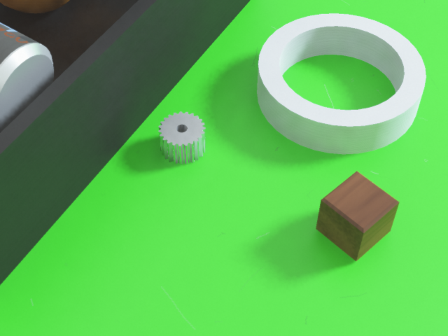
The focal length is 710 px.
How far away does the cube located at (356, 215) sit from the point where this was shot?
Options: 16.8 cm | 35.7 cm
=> 35.7 cm
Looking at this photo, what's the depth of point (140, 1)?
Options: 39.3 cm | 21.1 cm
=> 39.3 cm
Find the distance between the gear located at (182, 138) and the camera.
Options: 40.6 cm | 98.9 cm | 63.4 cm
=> 40.6 cm
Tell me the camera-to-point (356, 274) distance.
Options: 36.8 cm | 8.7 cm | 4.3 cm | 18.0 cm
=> 36.8 cm
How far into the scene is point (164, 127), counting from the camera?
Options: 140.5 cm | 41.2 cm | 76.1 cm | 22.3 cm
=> 41.2 cm
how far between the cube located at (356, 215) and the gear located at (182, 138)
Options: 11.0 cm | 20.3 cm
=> 11.0 cm
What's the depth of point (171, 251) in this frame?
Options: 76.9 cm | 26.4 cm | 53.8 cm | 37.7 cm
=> 37.7 cm
